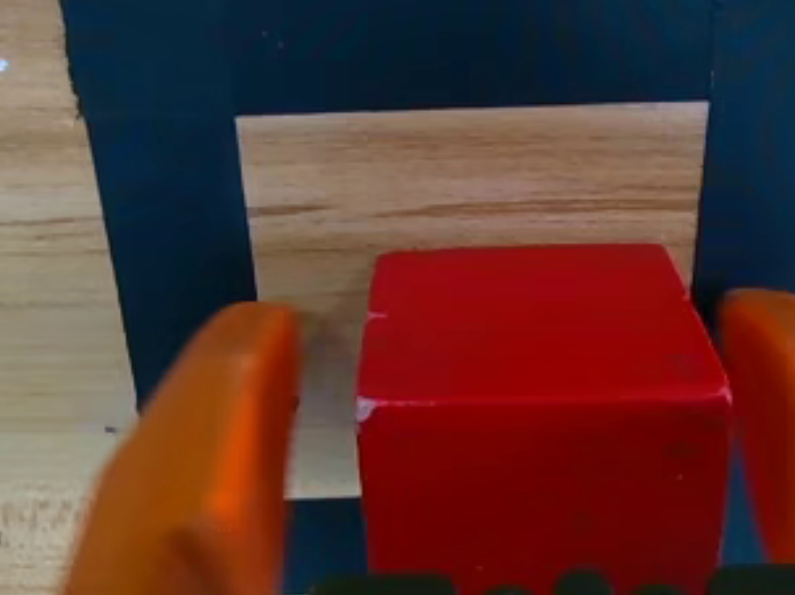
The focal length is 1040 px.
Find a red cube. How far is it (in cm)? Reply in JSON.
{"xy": [536, 402], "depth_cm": 11.1}
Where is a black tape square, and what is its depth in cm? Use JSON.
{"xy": [470, 27], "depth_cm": 13.1}
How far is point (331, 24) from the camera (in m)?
0.131
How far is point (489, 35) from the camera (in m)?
0.131
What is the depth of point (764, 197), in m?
0.141
